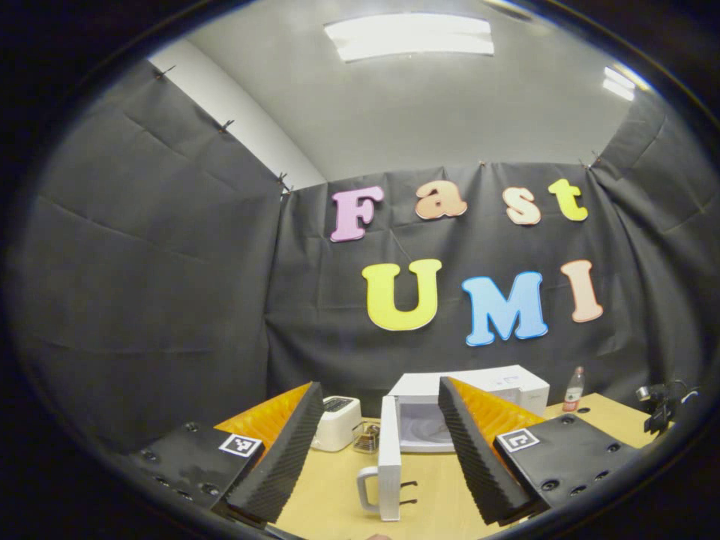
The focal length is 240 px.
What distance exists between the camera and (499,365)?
2.494ft

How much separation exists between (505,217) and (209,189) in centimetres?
140.8

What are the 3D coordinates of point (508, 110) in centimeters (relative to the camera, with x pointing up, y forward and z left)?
(178.3, 147.7, -139.1)

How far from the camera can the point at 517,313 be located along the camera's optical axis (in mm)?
813

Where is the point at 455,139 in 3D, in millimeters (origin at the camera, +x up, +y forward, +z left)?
(1614, 2090, -1005)

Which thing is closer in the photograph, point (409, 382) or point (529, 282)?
point (409, 382)

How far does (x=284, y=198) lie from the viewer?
4.768ft

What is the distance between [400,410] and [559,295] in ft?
2.770

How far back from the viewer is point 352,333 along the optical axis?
98.7 cm

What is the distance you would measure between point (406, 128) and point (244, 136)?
5.358 feet

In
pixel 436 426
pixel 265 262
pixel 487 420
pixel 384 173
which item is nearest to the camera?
pixel 487 420

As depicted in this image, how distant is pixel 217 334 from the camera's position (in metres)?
0.817

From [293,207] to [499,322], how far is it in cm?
132.5

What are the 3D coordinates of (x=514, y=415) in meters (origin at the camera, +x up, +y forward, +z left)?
(-0.077, 0.074, -0.070)

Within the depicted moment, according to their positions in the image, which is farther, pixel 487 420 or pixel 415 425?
pixel 415 425

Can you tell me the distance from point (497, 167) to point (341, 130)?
1867 mm

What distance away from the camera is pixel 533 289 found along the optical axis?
818 mm

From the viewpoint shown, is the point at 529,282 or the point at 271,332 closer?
the point at 529,282

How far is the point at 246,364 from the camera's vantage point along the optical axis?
89.9 centimetres

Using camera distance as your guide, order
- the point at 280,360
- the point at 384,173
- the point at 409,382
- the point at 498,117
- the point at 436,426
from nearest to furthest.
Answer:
1. the point at 436,426
2. the point at 409,382
3. the point at 280,360
4. the point at 384,173
5. the point at 498,117

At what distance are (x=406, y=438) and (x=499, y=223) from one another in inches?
41.93

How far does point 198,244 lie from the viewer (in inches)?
32.30

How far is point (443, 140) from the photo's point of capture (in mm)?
2146
